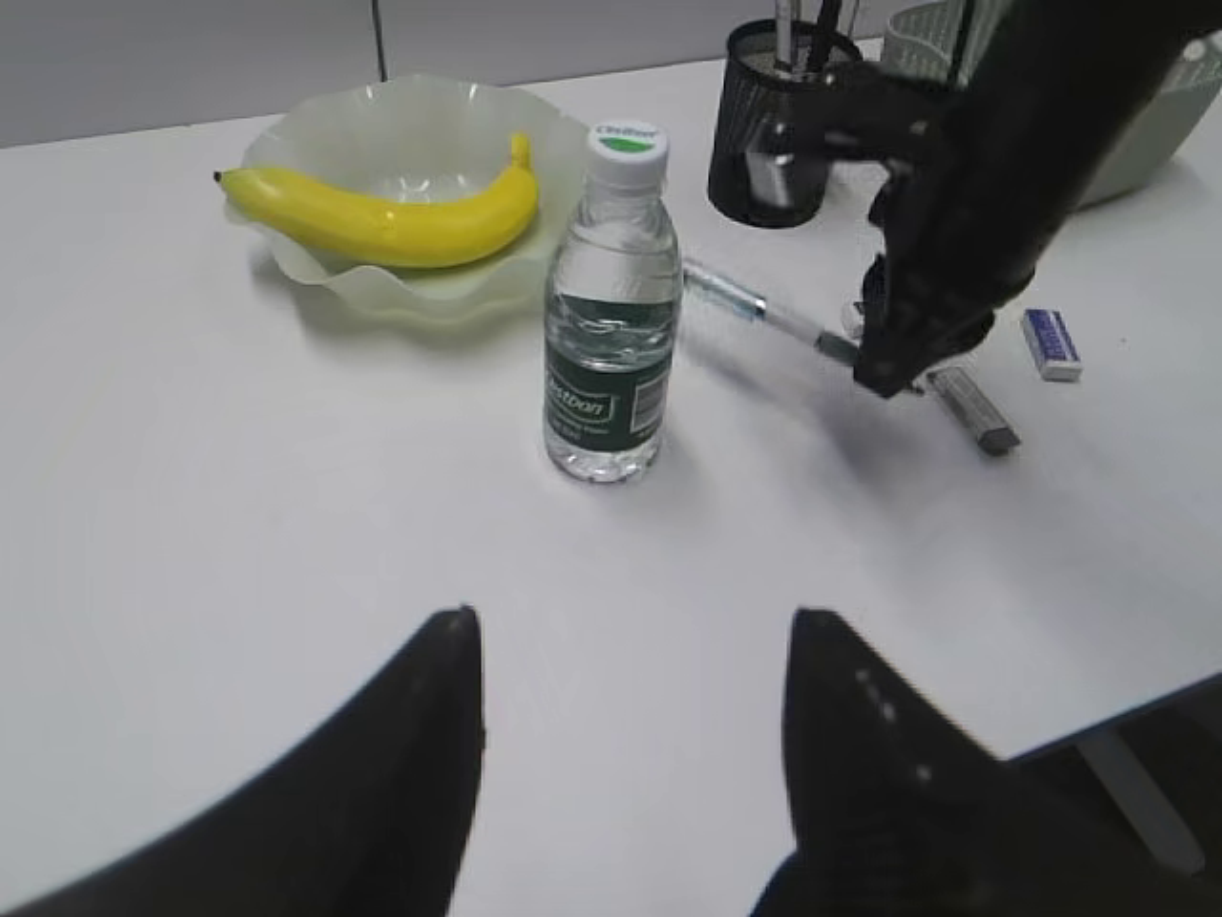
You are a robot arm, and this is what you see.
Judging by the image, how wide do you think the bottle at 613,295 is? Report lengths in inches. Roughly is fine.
2 in
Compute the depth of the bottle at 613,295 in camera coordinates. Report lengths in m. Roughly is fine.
0.37 m
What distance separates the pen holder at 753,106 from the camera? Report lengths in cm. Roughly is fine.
56 cm
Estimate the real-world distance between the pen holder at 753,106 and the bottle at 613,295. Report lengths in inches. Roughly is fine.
10 in
